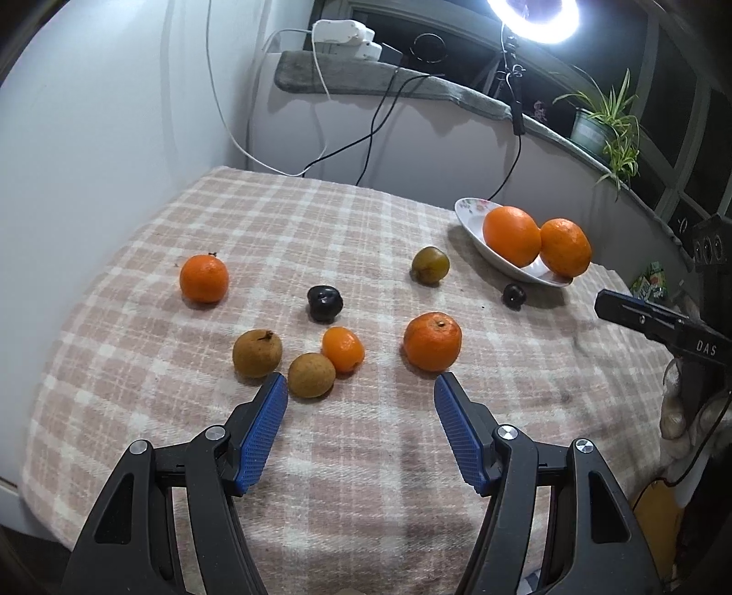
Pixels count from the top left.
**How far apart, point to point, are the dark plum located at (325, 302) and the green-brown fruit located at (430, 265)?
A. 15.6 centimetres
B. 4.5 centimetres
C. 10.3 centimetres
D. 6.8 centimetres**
C.

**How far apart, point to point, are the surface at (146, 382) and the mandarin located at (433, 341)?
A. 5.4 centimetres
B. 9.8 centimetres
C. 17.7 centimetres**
C.

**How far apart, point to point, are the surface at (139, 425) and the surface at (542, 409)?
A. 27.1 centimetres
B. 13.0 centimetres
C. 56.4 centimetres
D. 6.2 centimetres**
A.

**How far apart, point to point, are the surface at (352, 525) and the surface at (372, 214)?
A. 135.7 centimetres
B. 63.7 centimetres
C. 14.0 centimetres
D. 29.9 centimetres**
D.

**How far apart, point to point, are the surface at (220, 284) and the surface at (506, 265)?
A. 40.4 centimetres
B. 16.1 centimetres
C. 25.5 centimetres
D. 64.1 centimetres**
C.

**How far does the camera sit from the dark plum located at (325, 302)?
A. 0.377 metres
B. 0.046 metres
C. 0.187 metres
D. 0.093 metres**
C.

